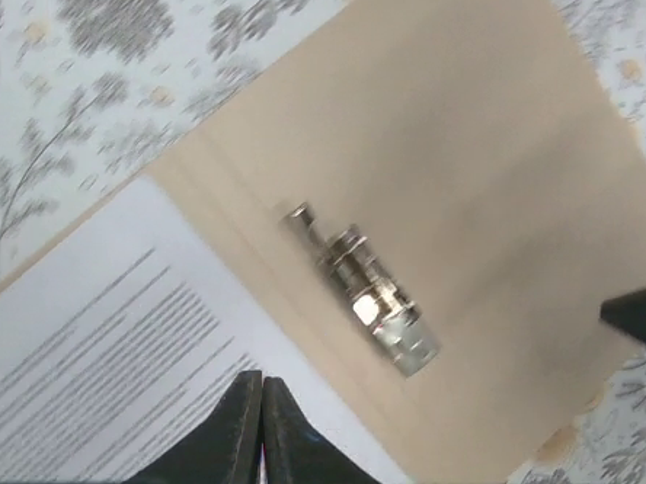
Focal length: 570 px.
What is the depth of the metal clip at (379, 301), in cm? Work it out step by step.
Actual span ≈ 12.8 cm
Edges: (305, 203), (426, 363)
Span in pixels = √((426 - 305)² + (363 - 203)²) = 201 px
Depth = focal length × actual span / span in pixels = 570 × 12.8 / 201 = 36.3 cm
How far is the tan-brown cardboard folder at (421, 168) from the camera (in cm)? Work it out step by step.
Actual span ≈ 30.7 cm
Edges: (309, 37), (604, 380)
Span in pixels = √((604 - 309)² + (380 - 37)²) = 452 px
Depth = focal length × actual span / span in pixels = 570 × 30.7 / 452 = 38.7 cm
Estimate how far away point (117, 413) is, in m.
0.329
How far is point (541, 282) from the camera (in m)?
0.383
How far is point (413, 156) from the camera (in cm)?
35.5
